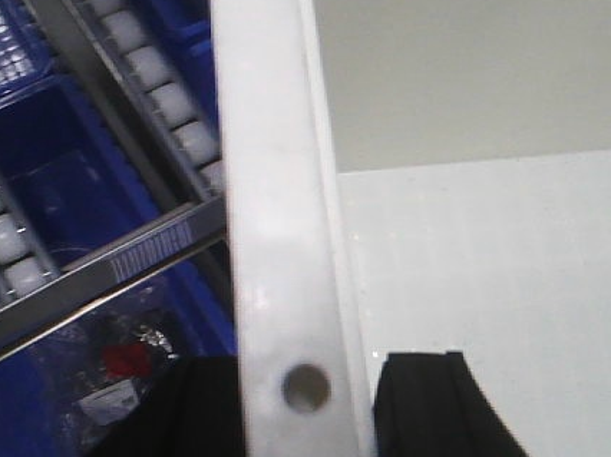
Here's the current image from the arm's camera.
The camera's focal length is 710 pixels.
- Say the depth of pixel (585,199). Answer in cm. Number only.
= 34.1
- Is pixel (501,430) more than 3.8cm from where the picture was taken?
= Yes.
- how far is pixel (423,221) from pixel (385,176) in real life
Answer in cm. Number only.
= 2.9
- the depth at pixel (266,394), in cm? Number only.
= 8.5
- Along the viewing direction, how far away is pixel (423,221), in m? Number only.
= 0.336
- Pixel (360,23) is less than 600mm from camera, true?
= Yes.
